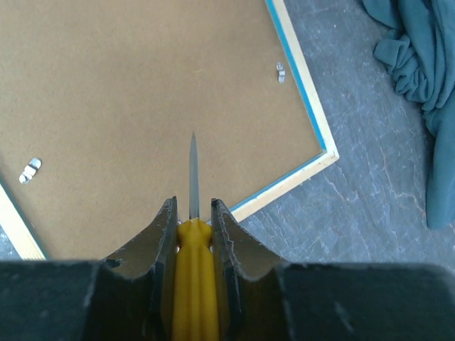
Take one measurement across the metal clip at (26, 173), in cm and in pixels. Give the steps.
Actual size ≈ 2.4 cm
Edges: (20, 182), (39, 159)
Apparent size = √((39 − 20)² + (182 − 159)²) = 30 px
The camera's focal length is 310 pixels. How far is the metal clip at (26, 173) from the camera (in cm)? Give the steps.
Distance = focal length × actual size ÷ apparent size = 310 × 2.4 ÷ 30 = 24.8 cm
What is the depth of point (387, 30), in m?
0.410
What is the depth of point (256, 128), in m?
0.332
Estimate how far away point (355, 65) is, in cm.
39.3
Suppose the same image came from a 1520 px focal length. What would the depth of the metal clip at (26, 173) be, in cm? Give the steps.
Distance = focal length × actual size ÷ apparent size = 1520 × 2.4 ÷ 30 = 121.6 cm
